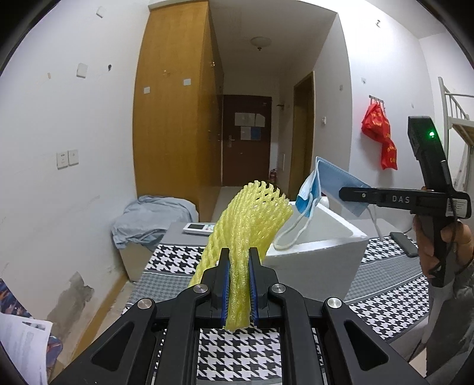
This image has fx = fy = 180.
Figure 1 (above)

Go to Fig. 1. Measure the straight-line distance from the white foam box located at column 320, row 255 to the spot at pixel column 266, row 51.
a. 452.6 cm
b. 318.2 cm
b
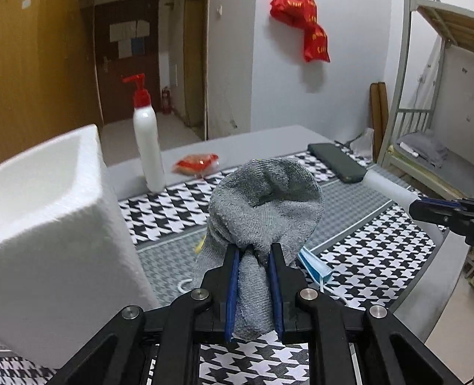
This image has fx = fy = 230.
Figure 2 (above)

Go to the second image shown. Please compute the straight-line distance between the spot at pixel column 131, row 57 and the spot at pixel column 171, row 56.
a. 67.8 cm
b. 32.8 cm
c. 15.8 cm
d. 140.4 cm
a
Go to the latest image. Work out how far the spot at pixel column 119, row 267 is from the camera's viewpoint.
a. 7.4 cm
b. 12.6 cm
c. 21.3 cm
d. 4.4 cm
b
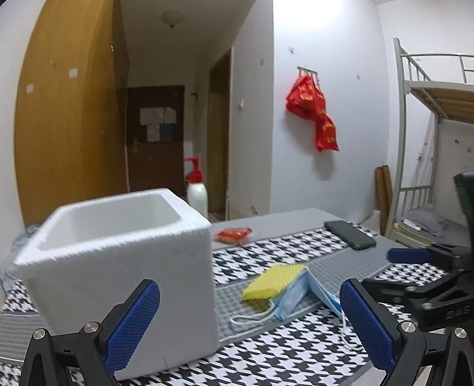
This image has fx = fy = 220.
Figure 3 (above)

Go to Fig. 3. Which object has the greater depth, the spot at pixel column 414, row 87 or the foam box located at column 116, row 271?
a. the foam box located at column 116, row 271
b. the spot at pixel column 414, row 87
b
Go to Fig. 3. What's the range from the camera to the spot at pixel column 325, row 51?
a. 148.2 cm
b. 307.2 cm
a
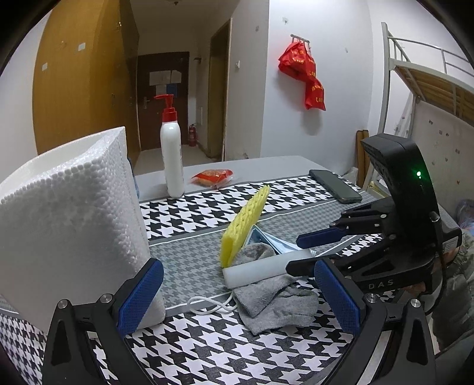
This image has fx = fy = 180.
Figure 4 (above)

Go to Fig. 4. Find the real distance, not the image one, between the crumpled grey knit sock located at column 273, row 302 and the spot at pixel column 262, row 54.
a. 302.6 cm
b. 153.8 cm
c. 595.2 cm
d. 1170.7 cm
b
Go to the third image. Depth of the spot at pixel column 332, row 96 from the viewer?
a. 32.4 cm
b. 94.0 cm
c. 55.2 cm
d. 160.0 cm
d
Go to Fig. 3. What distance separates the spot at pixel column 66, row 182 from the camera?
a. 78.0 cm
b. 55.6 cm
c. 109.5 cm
c
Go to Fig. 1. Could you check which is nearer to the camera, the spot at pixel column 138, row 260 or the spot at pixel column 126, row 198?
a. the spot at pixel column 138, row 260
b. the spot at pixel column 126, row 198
a
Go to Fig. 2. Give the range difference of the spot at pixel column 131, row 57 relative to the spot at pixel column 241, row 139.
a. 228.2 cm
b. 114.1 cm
a
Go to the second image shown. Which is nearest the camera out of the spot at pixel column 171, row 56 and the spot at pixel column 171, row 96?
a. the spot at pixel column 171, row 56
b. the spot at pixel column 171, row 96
a
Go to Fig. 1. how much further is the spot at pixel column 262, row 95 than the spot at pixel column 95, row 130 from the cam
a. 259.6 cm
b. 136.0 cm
a
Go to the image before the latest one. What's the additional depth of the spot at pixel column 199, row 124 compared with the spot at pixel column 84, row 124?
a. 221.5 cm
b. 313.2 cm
a
